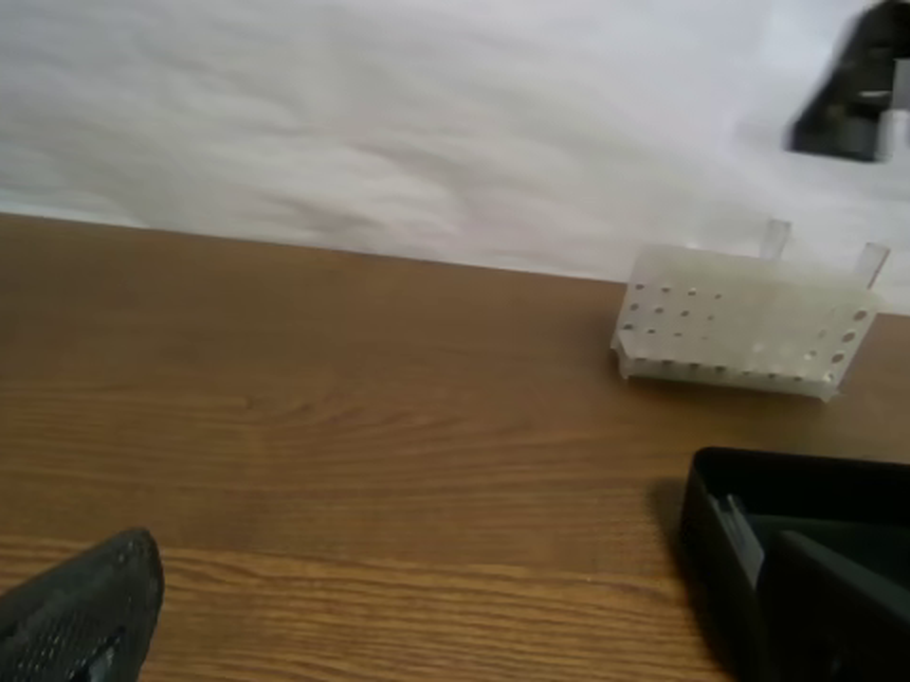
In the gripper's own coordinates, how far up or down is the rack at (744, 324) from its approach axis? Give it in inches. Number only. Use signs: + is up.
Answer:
-4.7
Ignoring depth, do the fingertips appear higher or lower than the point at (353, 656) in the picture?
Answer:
higher
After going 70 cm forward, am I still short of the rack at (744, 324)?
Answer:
nope
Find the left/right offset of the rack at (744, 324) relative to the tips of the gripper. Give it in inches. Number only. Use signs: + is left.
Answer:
-8.2
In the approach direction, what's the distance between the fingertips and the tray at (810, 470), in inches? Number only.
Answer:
8.5
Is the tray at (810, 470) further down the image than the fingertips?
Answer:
nope
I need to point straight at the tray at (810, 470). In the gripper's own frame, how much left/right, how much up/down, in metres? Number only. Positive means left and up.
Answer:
[-0.196, -0.146]
